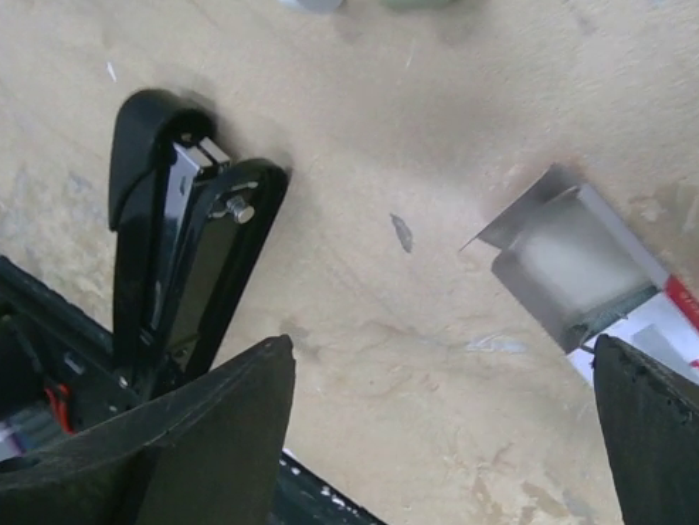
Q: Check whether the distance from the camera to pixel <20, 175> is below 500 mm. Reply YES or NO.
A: YES
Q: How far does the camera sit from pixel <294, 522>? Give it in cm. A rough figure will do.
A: 31
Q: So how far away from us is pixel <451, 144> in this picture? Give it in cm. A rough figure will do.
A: 19
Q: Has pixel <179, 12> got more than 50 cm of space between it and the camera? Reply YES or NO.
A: NO
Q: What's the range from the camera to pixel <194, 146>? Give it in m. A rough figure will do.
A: 0.24
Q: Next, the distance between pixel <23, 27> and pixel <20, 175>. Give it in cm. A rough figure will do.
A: 8
